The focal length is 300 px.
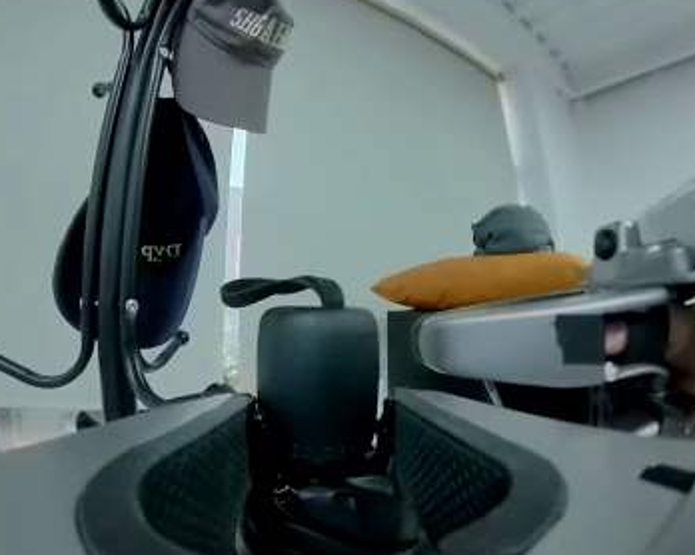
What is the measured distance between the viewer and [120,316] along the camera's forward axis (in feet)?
0.659

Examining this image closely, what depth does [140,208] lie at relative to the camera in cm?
21.5

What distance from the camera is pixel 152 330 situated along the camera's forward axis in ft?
0.784

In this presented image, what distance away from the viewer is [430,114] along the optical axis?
1.362 m

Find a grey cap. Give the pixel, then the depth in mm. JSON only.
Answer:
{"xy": [230, 32], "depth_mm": 225}

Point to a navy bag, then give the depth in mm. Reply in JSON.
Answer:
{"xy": [160, 252], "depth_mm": 291}

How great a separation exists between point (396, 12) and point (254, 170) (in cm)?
127.8

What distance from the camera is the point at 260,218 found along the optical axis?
2.915 feet

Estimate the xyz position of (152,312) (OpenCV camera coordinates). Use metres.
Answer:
(-0.178, 0.035, 0.244)

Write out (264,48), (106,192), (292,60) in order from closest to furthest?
(106,192), (264,48), (292,60)

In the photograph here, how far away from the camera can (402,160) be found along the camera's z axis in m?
1.229

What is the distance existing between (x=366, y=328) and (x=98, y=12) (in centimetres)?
129.3

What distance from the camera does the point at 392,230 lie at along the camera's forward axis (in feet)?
3.862

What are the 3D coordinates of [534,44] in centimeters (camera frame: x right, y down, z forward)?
(144.3, -170.7, 171.2)

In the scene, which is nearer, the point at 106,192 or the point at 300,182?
the point at 106,192

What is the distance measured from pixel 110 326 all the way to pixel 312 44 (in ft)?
4.209

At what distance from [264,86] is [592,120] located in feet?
10.194

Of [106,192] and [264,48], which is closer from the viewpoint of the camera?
[106,192]

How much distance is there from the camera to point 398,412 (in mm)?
90
